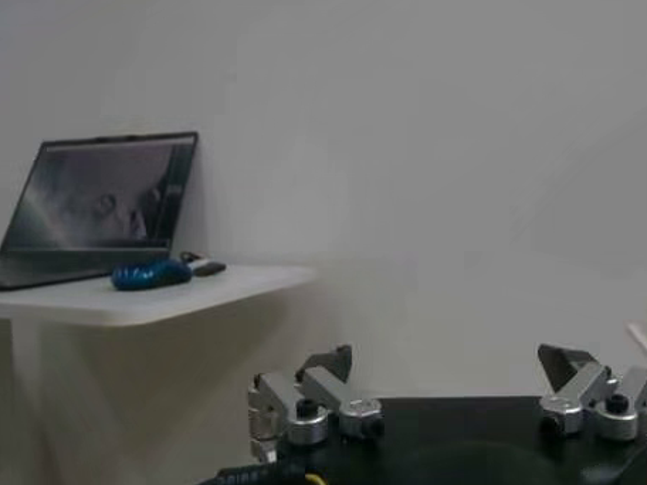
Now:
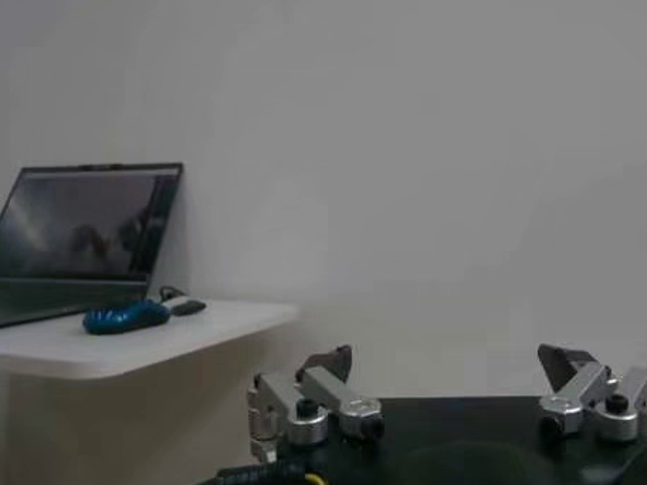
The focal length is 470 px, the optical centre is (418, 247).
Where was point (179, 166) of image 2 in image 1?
[194, 135]
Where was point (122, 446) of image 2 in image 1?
[150, 407]
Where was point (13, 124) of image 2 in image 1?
[30, 98]
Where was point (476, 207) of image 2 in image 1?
[487, 166]
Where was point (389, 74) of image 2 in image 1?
[399, 35]
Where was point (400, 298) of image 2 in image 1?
[415, 258]
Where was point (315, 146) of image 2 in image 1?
[327, 111]
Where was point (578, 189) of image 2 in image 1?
[589, 145]
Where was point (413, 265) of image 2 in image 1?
[427, 226]
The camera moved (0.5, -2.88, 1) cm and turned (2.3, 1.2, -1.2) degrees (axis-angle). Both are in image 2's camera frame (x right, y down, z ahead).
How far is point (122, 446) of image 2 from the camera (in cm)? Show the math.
In image 1: (150, 407)
Lens distortion: small
With the camera's turn undone = (150, 407) rotated by (-2.3, -1.2, 1.2) degrees = (129, 425)
Parallax in y = 425 - 446 = -21 px
Pixels from centre = 425 - 247 = 178 px
Depth = (focal length * move down - pixels from centre * move ahead) / parallax = (470 * (-2.88) - 178 * 1) / (-21) = (-1353.6 - 178) / (-21) = -1531.6 / (-21) = 72.9 cm
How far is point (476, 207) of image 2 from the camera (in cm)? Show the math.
In image 1: (487, 166)
Lens distortion: small
With the camera's turn undone = (487, 166) rotated by (-2.3, -1.2, 1.2) degrees = (478, 187)
Parallax in y = 187 - 207 = -20 px
Pixels from centre = 187 - 247 = -60 px
Depth = (focal length * move down - pixels from centre * move ahead) / parallax = (470 * (-2.88) - (-60) * 1) / (-20) = (-1353.6 - (-60)) / (-20) = -1293.6 / (-20) = 64.7 cm
